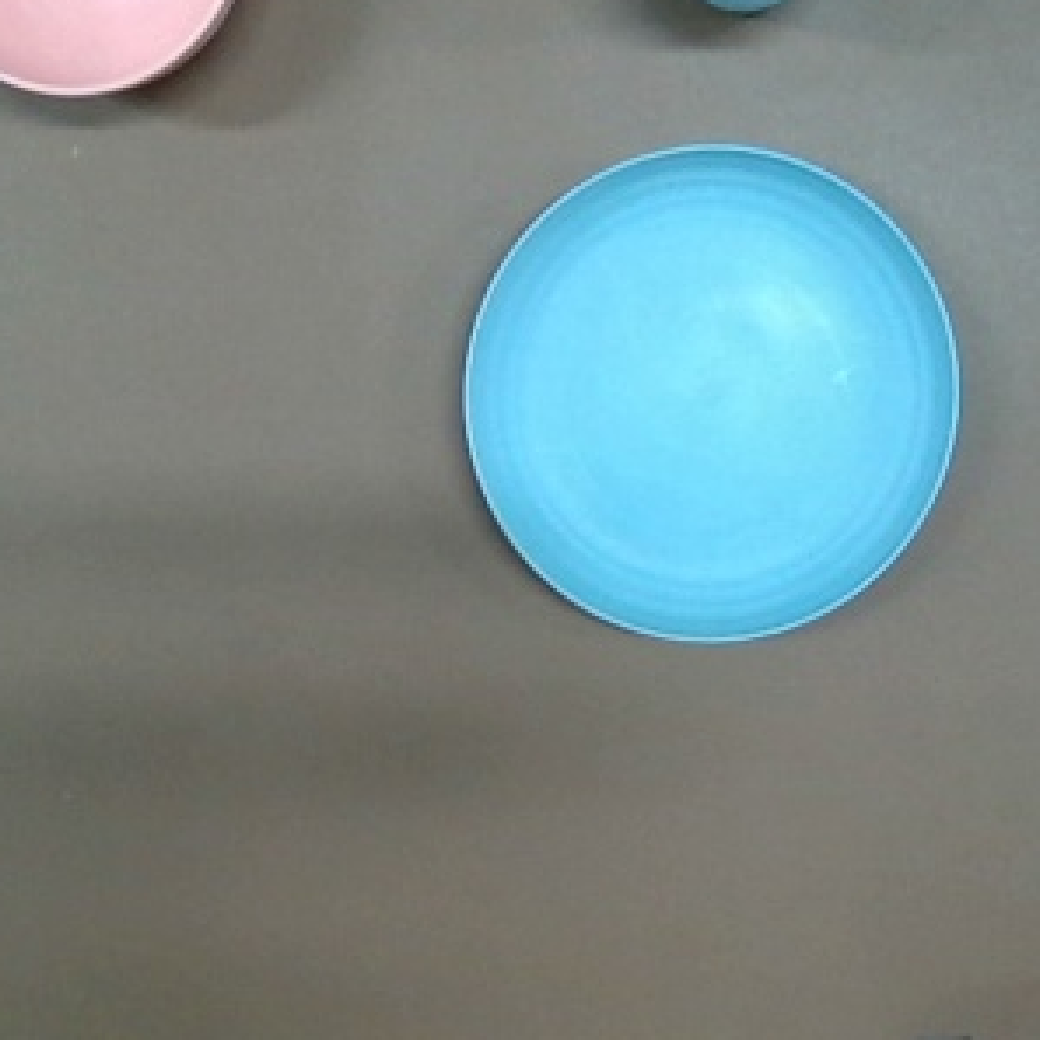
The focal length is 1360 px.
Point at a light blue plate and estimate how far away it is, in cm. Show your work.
Location: (712, 386)
Opposite edges: (463, 393), (961, 393)
Span in the image = 961 - 463 = 498 px
True span ≈ 20.4 cm
Depth = focal length * true span / span in the image = 1360 * 20.4 / 498 = 55.7 cm
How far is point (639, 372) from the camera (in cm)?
56.0
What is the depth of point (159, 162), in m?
0.555
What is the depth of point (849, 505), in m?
0.566
